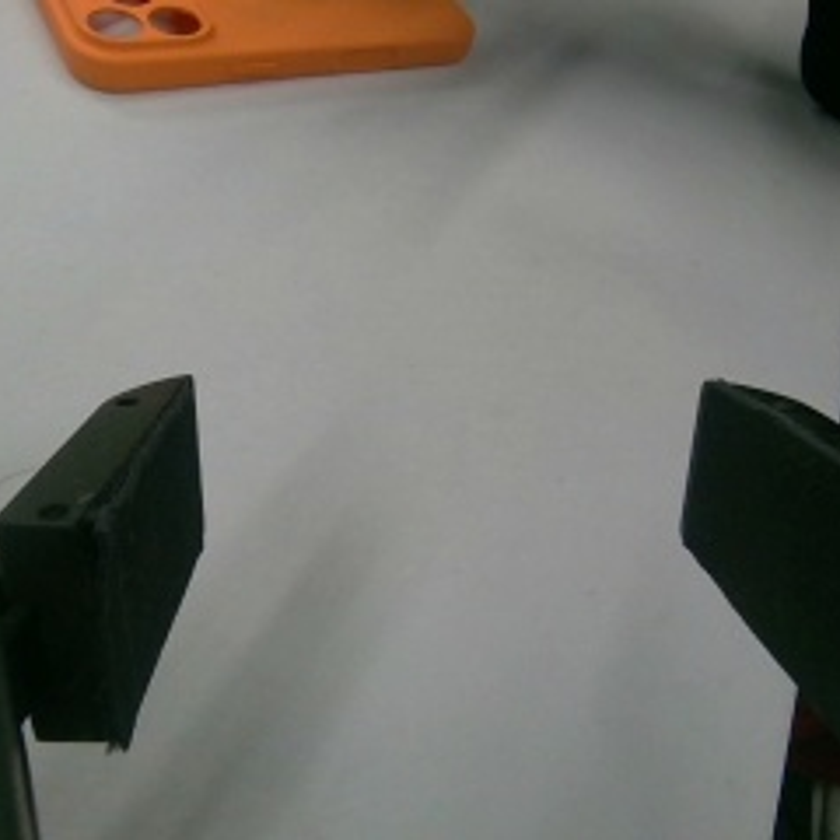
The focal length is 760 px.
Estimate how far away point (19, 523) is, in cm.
6.7
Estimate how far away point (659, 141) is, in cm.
29.6
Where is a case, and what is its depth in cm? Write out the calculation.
Pixel: (257, 36)
Opposite edges: (57, 47), (470, 47)
Apparent size = 470 - 57 = 413 px
Physical size ≈ 14.8 cm
Depth = focal length · physical size / apparent size = 760 · 14.8 / 413 = 27.2 cm
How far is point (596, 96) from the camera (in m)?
0.304
